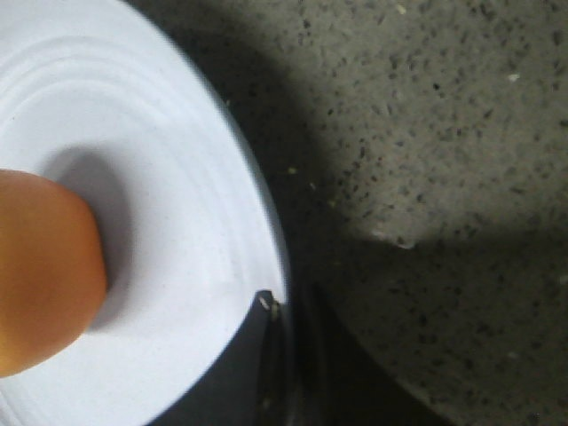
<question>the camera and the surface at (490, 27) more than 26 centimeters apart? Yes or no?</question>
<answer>no</answer>
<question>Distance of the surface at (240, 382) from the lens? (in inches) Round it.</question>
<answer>The depth is 3 inches.</answer>
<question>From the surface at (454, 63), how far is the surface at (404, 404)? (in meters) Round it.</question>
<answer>~0.09 meters</answer>
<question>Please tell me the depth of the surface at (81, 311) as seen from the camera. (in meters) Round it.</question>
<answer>About 0.15 meters from the camera.</answer>
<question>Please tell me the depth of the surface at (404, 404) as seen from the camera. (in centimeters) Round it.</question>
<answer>The surface at (404, 404) sits about 7 centimeters away.</answer>
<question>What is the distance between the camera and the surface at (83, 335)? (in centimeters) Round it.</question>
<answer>18 centimeters from the camera.</answer>
